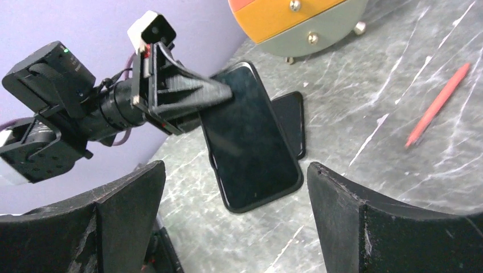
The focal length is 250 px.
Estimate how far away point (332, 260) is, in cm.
10.6
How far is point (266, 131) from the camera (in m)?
0.230
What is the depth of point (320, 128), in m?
0.435
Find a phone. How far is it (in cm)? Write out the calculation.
Position in the image: (254, 162)
Edge pixels: (208, 152), (277, 122)
Size in pixels = sqrt((277 - 208)**2 + (152 - 122)**2) = 75 px
Real size ~ 7.2 cm
Distance = focal length * real size / size in pixels = 250 * 7.2 / 75 = 24.0 cm
